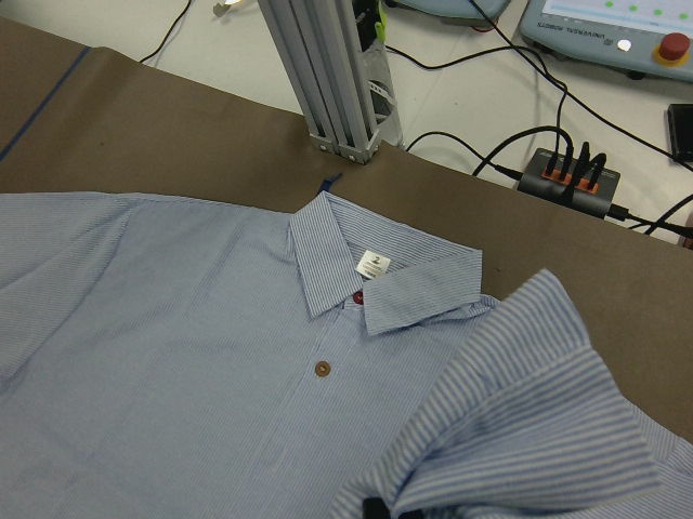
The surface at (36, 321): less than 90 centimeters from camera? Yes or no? Yes
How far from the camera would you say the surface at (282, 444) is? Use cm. Approx. 40.8 centimeters
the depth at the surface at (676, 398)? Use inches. Approx. 14.8 inches
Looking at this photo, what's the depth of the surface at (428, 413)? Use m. Approx. 0.140 meters
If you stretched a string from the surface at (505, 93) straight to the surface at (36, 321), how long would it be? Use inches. Approx. 23.3 inches
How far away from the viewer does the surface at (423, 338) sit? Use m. Approx. 0.425 meters
